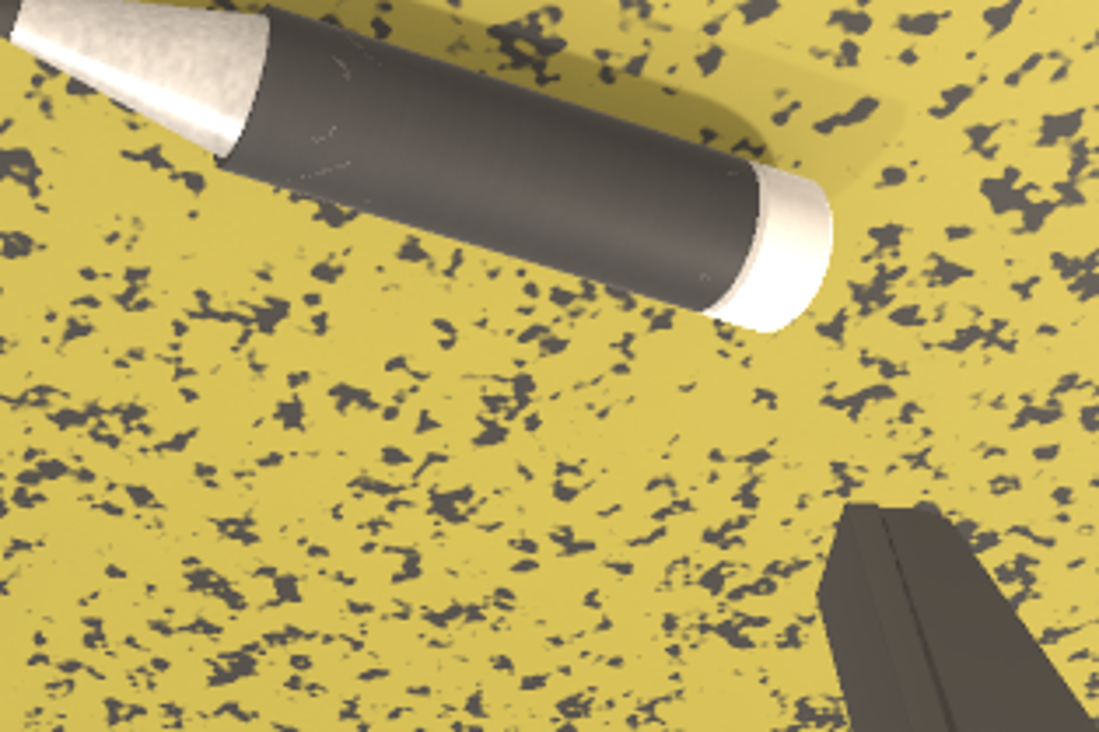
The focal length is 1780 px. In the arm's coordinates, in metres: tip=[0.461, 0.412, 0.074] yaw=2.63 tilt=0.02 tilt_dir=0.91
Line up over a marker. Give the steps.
Marker: pixel (442, 148)
Where the gripper would land: (297, 134)
Gap right in the image ≈ 0.014 m
Gap up in the image ≈ -0.002 m
Image right, in the arm's axes = (cos(yaw), sin(yaw)) = (cos(2.63), sin(2.63)) = (-0.872, 0.490)
Image up, in the arm's axes = (-sin(yaw), cos(yaw)) = (-0.490, -0.872)
Move = gap right · image right + gap up · image up = 0.014 · (-0.872, 0.490) + (-0.002) · (-0.490, -0.872) = (-0.011, 0.009) m
Goal = tip + move = (0.461, 0.412) + (-0.011, 0.009) = (0.450, 0.421) m
Distance to move = √((-0.011)² + 0.009²) = 0.014 m
Lined up before the move (within 0.02 m)? 0.014 < 0.02, so yes
